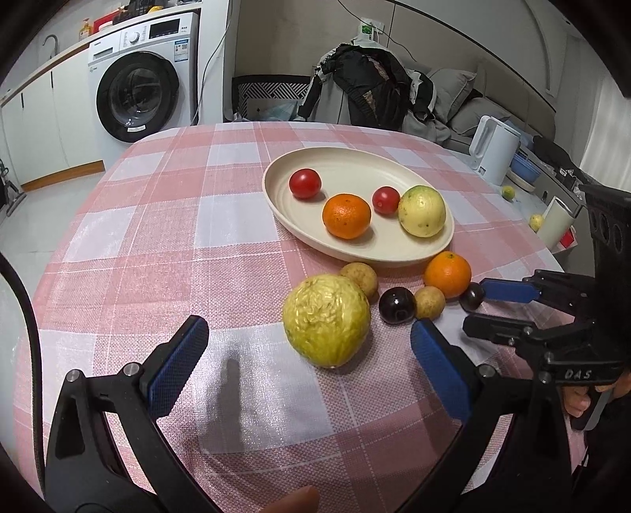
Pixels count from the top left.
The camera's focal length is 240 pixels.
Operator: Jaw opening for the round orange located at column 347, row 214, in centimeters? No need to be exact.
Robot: Around 4 cm across.
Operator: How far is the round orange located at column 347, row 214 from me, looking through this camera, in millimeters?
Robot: Roughly 186 mm from the viewpoint.
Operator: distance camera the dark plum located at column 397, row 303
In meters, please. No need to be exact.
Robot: I'd say 0.14 m.
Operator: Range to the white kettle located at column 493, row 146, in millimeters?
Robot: The depth is 581 mm.
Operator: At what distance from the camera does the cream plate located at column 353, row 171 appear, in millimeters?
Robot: I'd estimate 290 mm.
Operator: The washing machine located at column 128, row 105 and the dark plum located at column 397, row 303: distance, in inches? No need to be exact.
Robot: Around 57 in.
